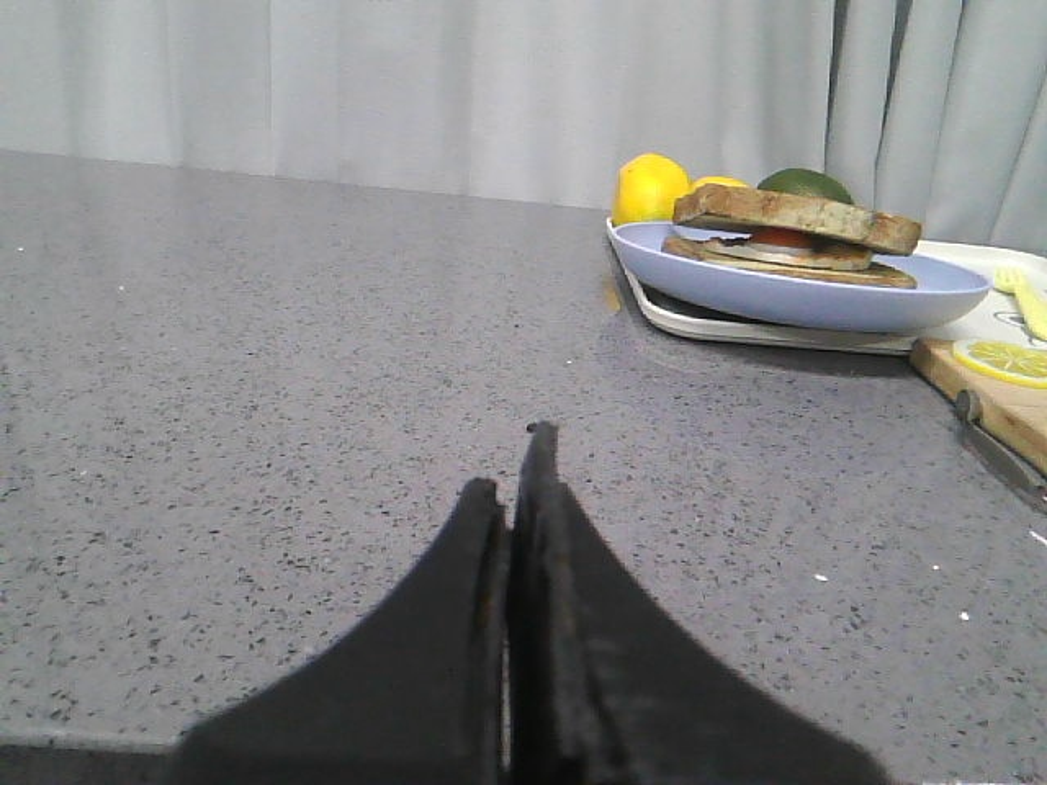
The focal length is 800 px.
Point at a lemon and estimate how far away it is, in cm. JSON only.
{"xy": [651, 180], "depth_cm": 63.0}
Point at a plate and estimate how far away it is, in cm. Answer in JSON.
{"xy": [732, 295], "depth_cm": 42.6}
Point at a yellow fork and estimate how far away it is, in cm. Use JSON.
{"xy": [1008, 278], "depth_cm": 63.3}
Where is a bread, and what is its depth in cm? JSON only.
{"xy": [725, 208], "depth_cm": 46.9}
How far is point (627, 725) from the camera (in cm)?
6.1
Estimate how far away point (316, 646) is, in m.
0.22
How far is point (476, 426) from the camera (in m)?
0.34
